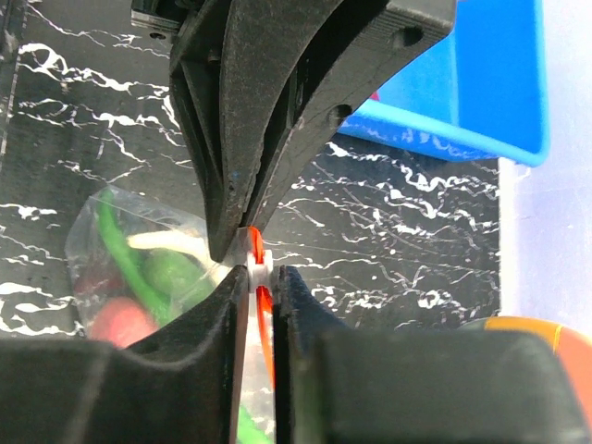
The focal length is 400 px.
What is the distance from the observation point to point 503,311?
670 millimetres

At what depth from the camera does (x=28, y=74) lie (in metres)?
0.330

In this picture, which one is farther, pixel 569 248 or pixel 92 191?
pixel 569 248

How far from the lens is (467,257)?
2.062 feet

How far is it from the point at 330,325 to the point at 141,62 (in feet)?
1.241

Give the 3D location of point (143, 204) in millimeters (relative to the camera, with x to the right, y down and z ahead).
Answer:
(-141, -16, 367)

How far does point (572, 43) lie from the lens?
66.1 cm

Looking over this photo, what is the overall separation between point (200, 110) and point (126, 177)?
0.826ft

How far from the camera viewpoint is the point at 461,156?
1.895ft

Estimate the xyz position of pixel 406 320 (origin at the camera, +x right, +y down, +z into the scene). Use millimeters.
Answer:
(148, 133, 543)

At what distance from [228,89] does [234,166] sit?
0.029 meters

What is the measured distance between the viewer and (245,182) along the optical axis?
0.138m

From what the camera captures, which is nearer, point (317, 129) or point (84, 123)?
point (317, 129)

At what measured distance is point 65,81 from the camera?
34.4cm

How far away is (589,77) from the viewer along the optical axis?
0.632 meters

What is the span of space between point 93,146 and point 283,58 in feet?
1.006

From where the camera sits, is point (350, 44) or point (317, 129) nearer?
point (350, 44)

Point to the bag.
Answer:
(123, 277)
